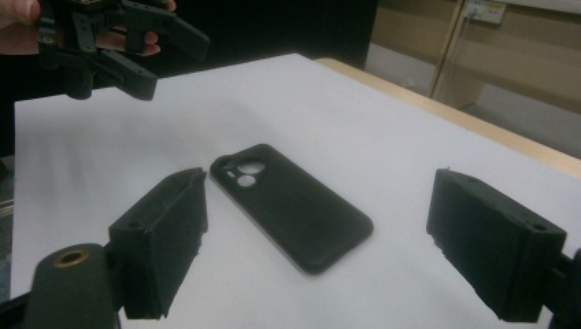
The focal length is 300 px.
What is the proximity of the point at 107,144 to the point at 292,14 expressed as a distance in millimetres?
1326

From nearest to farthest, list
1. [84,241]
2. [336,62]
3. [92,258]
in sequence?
[92,258], [84,241], [336,62]

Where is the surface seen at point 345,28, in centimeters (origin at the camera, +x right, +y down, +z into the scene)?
(27.8, -68.6, 149.1)

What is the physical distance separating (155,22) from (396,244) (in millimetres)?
299

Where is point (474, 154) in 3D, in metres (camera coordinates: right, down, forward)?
(0.226, -0.013, 0.363)

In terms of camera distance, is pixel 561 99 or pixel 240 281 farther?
pixel 561 99

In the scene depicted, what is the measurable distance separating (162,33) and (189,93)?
183 mm

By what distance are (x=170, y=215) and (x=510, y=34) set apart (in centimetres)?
174.7

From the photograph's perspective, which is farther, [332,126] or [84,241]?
[332,126]

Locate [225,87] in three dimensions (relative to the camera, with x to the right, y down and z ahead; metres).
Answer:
(-0.108, -0.129, 0.494)

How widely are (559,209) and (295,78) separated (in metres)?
0.407

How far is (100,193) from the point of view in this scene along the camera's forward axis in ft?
0.933

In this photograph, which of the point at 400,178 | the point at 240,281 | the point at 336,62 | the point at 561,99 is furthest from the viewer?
the point at 561,99

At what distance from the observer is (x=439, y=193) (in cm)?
9.3

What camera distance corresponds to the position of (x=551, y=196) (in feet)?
0.999

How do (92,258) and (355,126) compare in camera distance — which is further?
(355,126)

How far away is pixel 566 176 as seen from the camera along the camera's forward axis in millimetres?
332

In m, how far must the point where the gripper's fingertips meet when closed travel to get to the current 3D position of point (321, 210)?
0.160

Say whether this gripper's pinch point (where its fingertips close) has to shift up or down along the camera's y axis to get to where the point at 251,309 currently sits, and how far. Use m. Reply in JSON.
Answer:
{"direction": "down", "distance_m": 0.091}

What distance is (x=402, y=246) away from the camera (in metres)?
0.247

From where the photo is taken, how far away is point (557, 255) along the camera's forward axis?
0.065m

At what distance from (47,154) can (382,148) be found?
1.274ft

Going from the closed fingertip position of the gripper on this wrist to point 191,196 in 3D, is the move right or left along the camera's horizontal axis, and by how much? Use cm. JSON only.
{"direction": "left", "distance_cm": 3.7}

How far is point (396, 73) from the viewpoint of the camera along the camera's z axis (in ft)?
7.986

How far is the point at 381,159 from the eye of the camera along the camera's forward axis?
1.136ft

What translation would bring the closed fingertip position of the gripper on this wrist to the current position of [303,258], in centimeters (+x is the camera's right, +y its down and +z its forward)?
(0.1, 6.5, 11.5)

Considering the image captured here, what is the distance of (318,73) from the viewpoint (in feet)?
1.843
